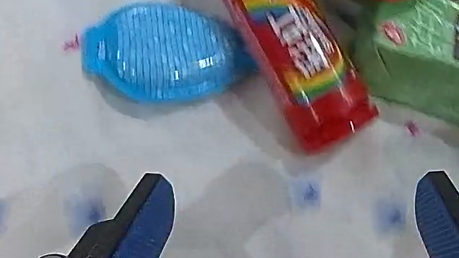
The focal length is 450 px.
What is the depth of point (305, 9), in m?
0.168
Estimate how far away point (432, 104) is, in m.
0.197
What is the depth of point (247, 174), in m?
0.158
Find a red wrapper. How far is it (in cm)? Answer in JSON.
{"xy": [321, 96], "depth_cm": 15.8}
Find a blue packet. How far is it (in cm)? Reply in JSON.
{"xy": [157, 51], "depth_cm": 16.0}
